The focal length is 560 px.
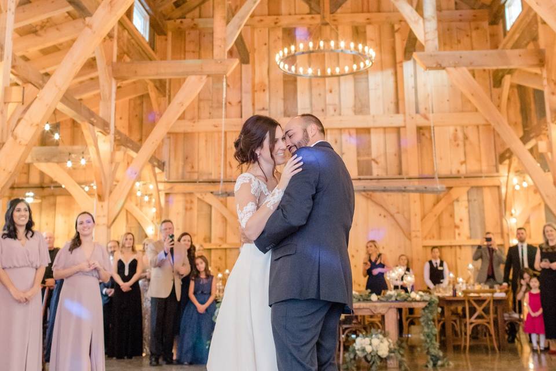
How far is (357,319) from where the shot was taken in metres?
7.27

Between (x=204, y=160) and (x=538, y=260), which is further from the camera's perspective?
(x=204, y=160)

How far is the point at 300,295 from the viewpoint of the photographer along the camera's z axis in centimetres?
211

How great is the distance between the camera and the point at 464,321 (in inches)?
328

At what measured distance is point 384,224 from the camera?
11.9 m

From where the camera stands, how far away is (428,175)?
1195cm

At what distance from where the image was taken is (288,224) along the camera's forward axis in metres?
2.14

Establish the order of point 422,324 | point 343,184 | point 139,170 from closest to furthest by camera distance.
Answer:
1. point 343,184
2. point 422,324
3. point 139,170

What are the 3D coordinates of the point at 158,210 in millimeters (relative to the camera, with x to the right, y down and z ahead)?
(-2536, 534, 11961)

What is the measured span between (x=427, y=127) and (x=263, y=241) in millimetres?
10648

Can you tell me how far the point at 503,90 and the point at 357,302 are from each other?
7470mm

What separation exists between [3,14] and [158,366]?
414 cm

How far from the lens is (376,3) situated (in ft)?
41.4

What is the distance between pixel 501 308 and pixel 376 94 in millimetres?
5838

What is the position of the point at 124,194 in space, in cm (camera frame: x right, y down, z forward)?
(-238, 14, 876)

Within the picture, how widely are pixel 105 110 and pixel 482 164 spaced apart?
307 inches

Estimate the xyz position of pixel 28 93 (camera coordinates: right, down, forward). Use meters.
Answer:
(-2.92, -1.08, 6.60)

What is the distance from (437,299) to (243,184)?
4.58 meters

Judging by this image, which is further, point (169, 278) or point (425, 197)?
point (425, 197)

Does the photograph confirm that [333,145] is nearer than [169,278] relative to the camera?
No

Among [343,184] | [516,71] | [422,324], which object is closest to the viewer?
[343,184]

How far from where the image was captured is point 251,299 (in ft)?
8.16

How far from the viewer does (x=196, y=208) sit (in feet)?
39.9
